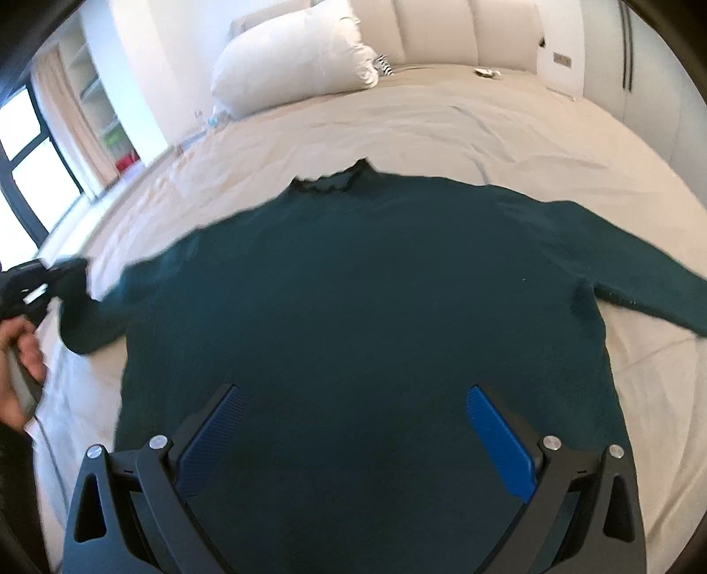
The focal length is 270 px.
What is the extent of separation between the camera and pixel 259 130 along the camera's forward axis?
679mm

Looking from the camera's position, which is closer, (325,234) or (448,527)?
(448,527)

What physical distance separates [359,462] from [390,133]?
53.0 cm

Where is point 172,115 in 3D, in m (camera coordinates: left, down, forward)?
(1.276, -1.346, 1.225)

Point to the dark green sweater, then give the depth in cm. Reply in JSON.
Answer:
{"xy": [367, 300], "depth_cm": 21.8}

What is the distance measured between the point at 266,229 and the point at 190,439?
273 millimetres

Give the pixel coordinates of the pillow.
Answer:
(296, 58)

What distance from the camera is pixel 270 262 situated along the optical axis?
26.5cm

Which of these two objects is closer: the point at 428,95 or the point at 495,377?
the point at 495,377

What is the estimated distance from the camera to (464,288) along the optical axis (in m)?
0.21

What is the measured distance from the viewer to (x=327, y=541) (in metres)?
0.12

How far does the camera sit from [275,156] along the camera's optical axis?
480 millimetres

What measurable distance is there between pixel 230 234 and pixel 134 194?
1618mm

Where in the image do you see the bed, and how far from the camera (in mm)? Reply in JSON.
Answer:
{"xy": [442, 133], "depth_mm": 423}

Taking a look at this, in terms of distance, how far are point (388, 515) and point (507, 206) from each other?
304mm

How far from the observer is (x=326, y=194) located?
318mm

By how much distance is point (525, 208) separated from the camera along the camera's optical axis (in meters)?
0.25

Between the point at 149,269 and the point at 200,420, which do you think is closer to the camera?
the point at 200,420

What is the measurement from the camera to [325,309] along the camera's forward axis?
0.22 metres

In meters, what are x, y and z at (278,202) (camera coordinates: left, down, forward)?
(0.102, -0.141, 0.334)
